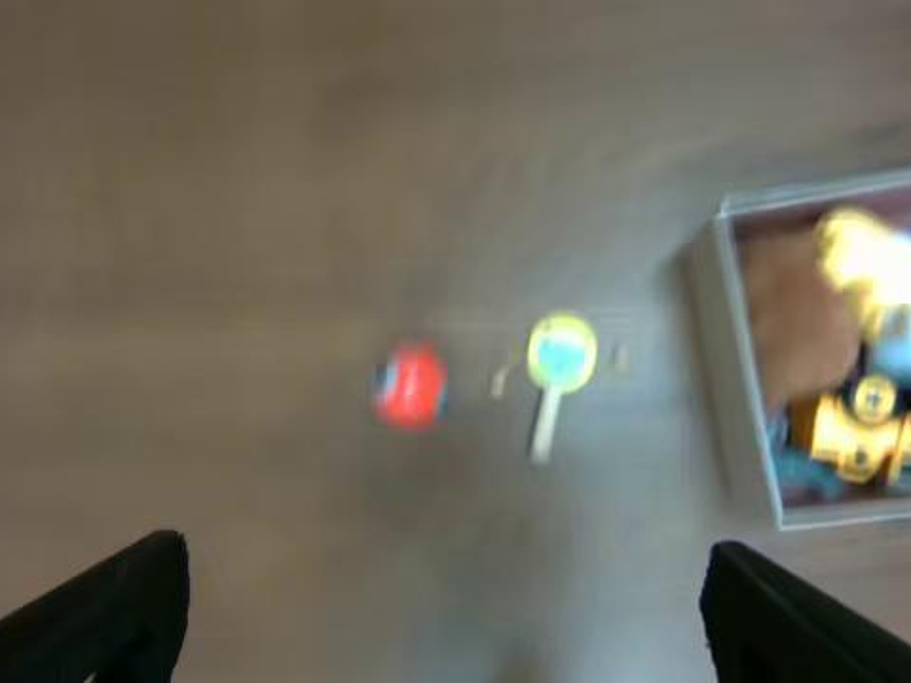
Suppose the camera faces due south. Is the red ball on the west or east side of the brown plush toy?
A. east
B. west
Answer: A
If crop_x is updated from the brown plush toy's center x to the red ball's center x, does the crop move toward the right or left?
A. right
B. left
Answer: B
